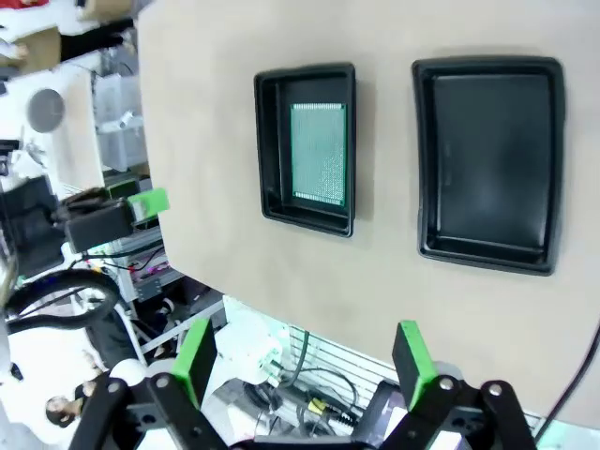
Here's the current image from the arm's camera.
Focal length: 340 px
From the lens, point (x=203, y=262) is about 65.5 cm away.
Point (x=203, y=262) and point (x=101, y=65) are 299.3 cm apart.
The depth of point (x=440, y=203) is 32.1 cm.
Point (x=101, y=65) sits 249.9 cm from the camera.
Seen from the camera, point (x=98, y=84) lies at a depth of 158.9 cm.
